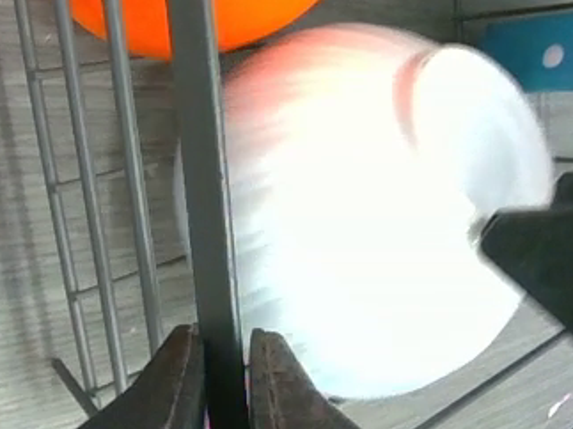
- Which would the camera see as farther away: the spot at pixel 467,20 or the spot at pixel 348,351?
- The spot at pixel 467,20
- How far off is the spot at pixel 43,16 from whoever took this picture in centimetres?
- 21.9 cm
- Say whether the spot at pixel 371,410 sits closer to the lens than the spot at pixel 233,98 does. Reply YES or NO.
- NO
